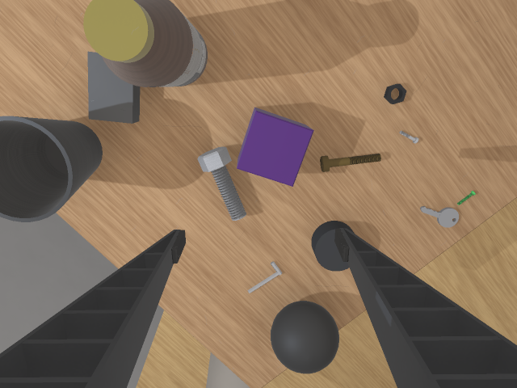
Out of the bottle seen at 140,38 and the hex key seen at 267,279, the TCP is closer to the bottle.
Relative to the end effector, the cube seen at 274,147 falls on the right.
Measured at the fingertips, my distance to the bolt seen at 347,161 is 19.9 cm.
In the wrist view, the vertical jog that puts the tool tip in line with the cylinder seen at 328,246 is 8.8 cm down.
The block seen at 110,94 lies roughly 21.5 cm from the fingertips.
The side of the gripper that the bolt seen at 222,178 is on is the left.
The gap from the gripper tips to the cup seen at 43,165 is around 25.9 cm.
